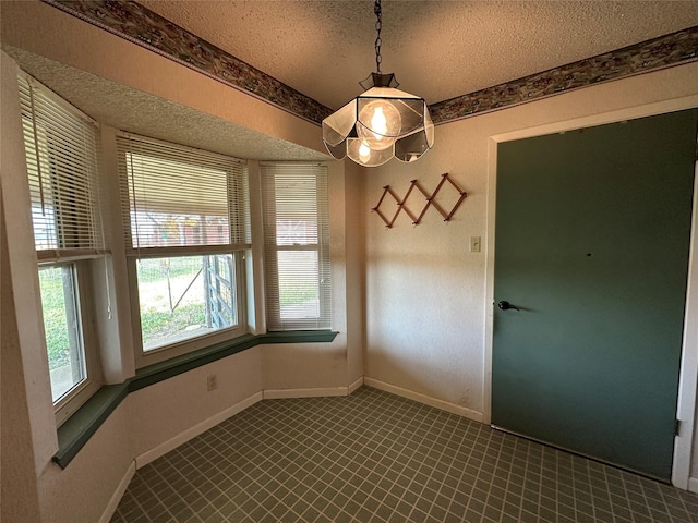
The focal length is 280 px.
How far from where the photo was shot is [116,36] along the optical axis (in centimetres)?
109

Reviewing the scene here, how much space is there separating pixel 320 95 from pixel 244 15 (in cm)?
74

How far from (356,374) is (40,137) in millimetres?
2428

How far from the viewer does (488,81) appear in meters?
1.75

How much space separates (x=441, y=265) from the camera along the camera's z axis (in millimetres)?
2098

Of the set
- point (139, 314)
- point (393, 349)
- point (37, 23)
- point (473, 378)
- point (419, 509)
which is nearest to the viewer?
point (37, 23)

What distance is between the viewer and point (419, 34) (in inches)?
52.5

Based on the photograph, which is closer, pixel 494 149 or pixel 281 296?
pixel 494 149

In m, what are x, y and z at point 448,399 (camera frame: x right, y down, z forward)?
(0.77, 1.06, 2.16)

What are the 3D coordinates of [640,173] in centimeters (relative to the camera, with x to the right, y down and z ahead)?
(151, -45, 145)

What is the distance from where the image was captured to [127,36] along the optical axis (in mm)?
1114

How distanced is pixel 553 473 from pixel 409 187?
1.98 metres

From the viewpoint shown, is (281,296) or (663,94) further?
(281,296)

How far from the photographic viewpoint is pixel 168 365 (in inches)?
69.6

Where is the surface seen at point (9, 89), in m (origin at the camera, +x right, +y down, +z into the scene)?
(-1.11, -0.56, 0.91)

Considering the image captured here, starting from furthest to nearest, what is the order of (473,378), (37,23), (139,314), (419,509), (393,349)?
(393,349), (473,378), (139,314), (419,509), (37,23)

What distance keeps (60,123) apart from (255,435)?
79.6 inches

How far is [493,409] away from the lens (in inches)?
77.4

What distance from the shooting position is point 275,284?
2354mm

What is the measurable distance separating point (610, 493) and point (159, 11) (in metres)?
3.11

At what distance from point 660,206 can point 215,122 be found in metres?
2.33

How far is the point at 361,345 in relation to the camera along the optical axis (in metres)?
2.57

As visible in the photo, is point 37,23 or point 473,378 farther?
point 473,378
